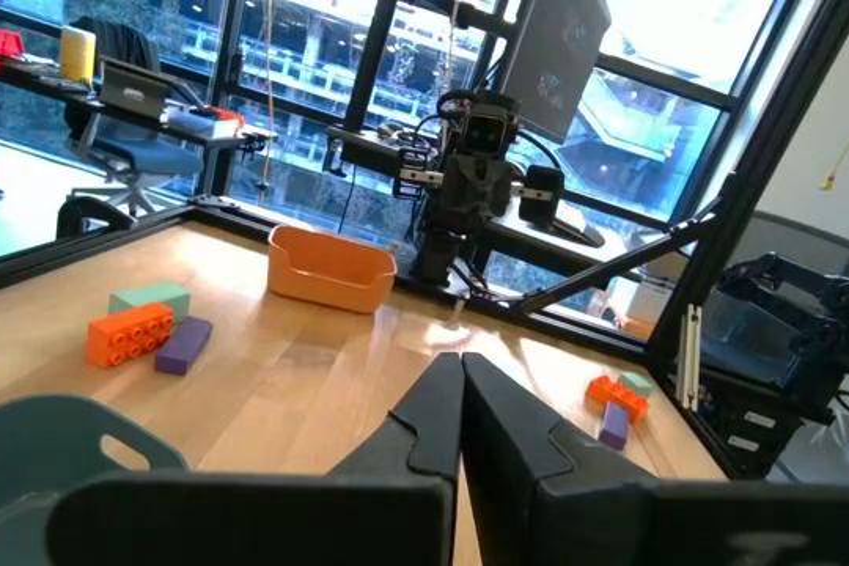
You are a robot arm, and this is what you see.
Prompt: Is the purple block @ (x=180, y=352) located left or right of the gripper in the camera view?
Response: Left

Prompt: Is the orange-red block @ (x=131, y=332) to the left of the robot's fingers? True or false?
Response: True

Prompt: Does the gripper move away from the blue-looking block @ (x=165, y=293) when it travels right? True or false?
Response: True

